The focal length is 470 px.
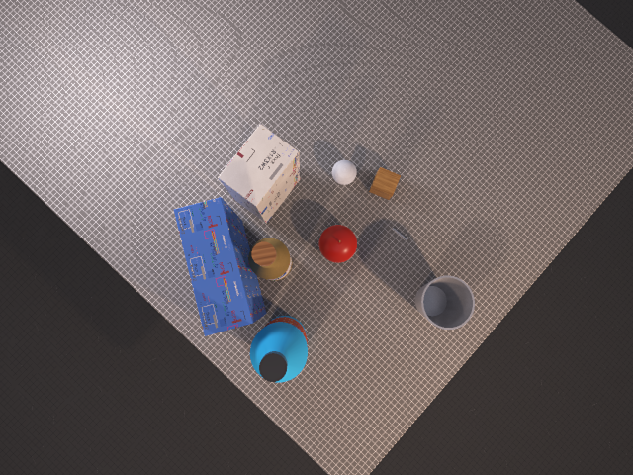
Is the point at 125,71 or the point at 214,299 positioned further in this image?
the point at 125,71

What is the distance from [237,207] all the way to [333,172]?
179mm

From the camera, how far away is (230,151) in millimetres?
833

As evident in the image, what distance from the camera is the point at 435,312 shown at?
0.808 metres

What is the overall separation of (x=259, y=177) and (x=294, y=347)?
23.8 centimetres

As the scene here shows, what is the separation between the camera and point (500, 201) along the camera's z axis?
83.7 centimetres

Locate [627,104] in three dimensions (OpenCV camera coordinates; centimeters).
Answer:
(57.5, -24.6, 86.3)

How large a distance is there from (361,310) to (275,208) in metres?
0.230

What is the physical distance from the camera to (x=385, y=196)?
0.817 meters

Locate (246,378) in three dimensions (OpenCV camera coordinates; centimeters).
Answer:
(-11.8, 23.9, 79.2)

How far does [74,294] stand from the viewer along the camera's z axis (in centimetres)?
151.7

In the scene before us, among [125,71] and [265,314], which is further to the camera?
[125,71]

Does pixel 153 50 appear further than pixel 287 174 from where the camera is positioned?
Yes

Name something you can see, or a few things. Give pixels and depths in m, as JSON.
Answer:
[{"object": "box", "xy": [220, 265], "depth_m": 0.596}, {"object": "bottle", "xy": [268, 257], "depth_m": 0.584}, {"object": "block", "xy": [385, 183], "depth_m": 0.795}, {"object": "cup", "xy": [446, 302], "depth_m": 0.811}]

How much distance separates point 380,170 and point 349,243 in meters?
0.140

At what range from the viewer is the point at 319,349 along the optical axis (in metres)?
0.800

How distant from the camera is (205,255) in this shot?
0.597 metres

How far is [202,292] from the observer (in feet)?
1.941
